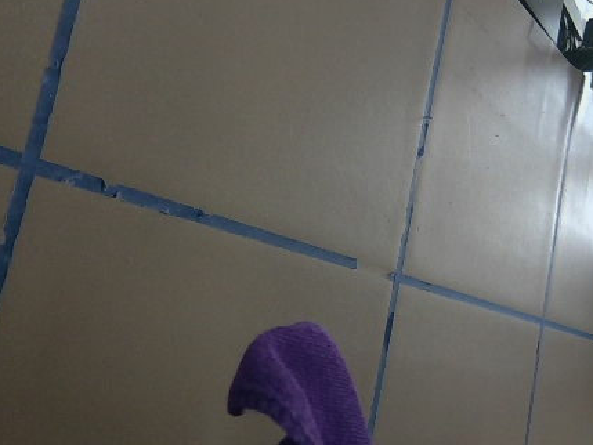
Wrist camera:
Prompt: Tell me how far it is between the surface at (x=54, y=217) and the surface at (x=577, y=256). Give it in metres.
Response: 0.900 metres

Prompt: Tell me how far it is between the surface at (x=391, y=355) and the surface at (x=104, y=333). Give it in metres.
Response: 0.335 metres

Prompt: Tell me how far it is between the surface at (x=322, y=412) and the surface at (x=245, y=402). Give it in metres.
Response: 0.029 metres

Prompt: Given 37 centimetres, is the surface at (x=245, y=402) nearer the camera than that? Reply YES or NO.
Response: YES

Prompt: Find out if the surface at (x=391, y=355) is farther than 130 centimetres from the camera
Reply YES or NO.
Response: NO

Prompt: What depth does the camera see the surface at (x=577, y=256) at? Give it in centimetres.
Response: 105.1 centimetres

